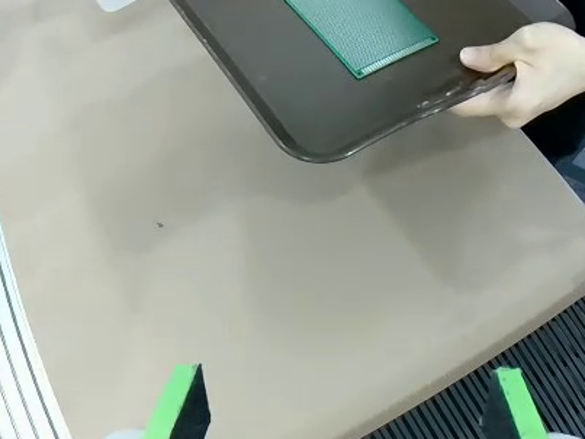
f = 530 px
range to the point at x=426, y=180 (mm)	552
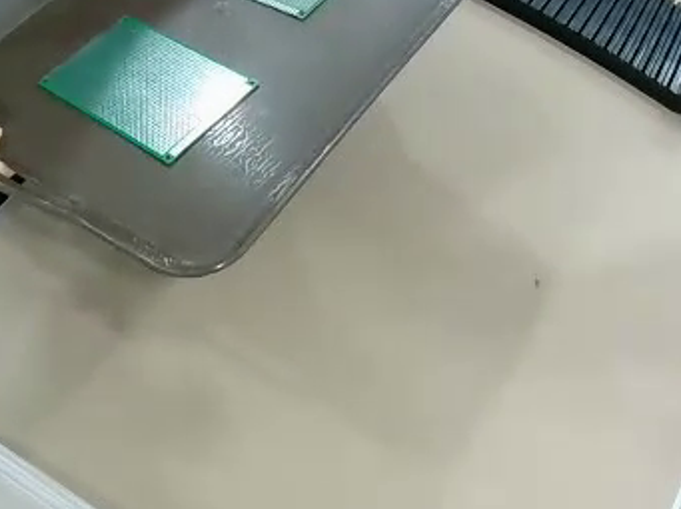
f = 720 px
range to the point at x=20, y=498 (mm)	442
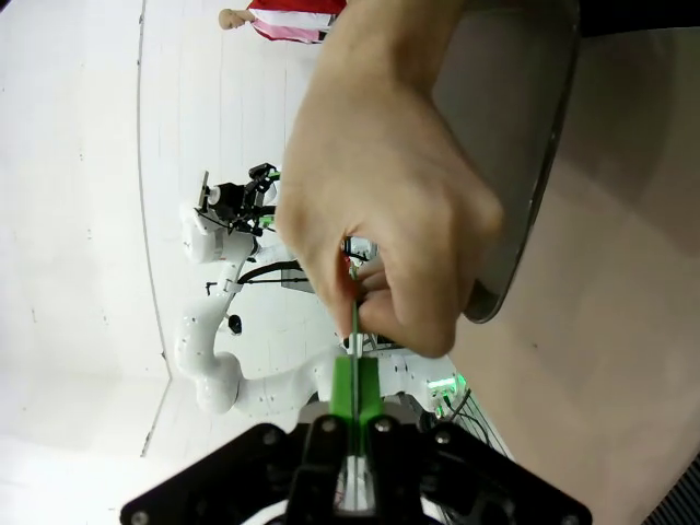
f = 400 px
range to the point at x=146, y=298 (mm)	3201
